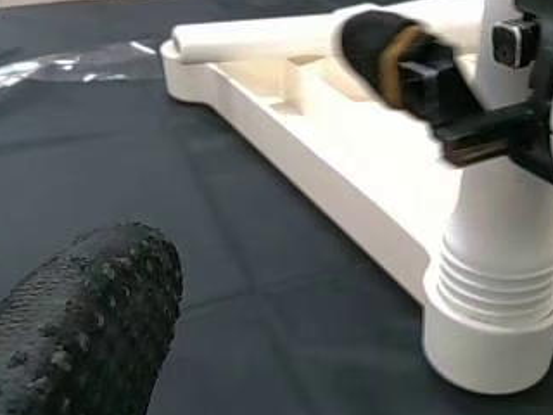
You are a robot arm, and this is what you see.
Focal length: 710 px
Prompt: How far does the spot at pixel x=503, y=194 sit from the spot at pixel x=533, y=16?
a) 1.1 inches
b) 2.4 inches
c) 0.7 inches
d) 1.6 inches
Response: b

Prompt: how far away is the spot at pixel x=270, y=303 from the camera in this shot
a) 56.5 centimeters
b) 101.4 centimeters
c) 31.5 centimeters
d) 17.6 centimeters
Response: c

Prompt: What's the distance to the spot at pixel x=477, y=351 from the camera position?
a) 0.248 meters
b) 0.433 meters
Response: a

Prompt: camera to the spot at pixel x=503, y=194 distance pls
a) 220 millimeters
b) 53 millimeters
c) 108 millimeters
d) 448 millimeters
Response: a

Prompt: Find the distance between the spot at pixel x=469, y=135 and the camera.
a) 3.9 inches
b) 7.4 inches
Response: b

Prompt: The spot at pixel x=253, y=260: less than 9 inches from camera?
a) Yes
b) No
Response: b

